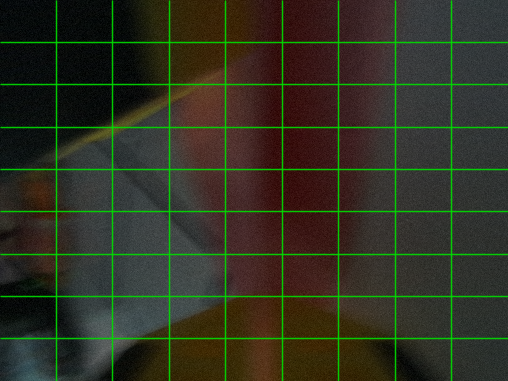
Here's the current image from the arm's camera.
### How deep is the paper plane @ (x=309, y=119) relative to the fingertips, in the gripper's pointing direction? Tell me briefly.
2.0 centimetres more.

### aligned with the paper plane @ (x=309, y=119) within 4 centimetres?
no

